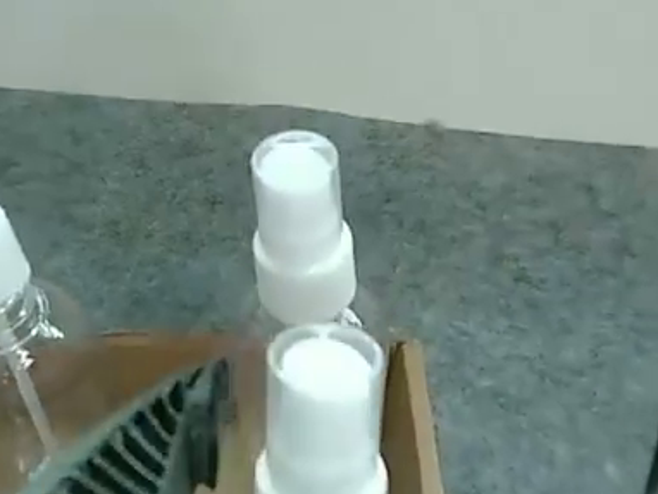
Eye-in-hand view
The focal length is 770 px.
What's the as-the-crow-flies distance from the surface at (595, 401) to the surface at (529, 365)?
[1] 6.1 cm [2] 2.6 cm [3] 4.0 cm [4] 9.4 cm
[2] 2.6 cm
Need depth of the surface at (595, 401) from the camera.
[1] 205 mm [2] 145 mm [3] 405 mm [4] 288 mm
[4] 288 mm
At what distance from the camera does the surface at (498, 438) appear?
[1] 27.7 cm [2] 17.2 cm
[1] 27.7 cm
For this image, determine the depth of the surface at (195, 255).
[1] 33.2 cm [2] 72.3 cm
[1] 33.2 cm
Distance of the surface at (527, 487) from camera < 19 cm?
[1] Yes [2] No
[2] No
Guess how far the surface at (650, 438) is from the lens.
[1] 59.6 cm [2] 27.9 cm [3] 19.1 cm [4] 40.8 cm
[2] 27.9 cm
